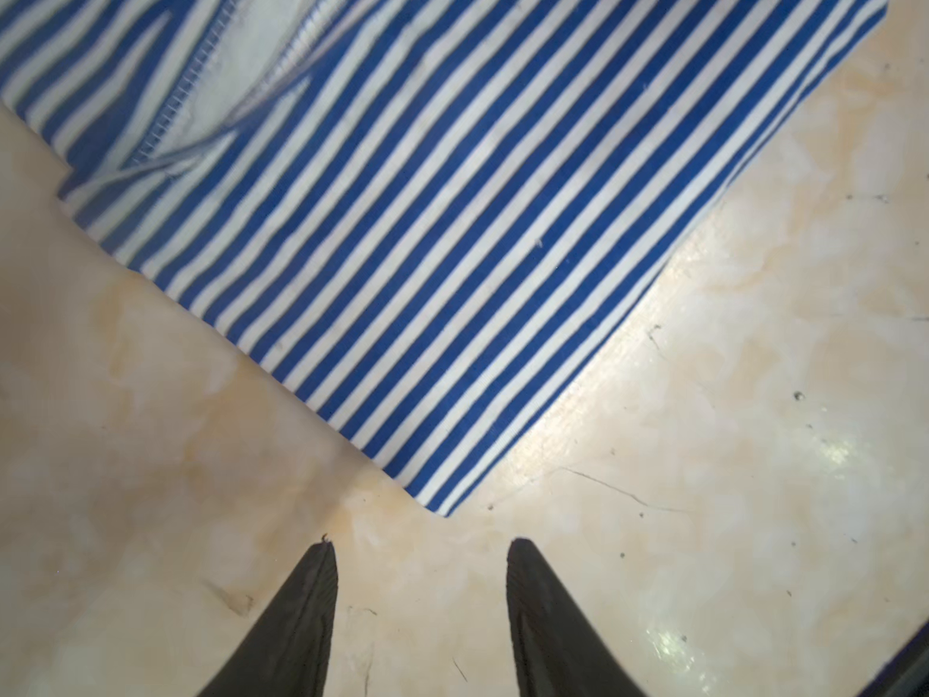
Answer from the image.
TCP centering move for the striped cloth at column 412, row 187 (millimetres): 1 right, 72 up
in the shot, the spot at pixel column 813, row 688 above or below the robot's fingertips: below
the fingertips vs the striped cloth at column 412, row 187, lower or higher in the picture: lower
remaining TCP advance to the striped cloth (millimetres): 80
